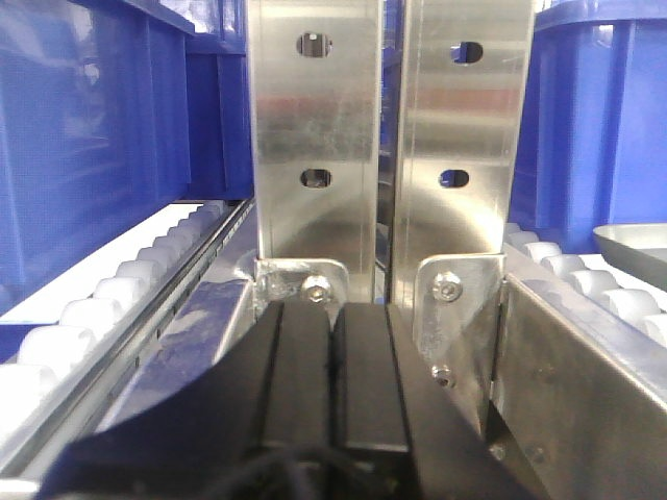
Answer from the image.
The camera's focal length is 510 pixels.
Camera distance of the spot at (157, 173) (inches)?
About 16.8 in.
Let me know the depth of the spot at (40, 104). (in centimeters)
26.4 cm, roughly.
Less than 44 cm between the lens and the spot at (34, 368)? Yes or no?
yes
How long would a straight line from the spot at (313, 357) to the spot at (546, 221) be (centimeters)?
About 33.8 cm.
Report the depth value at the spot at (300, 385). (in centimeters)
7.9 cm or so.
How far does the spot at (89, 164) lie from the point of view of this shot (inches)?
Approximately 12.7 in.
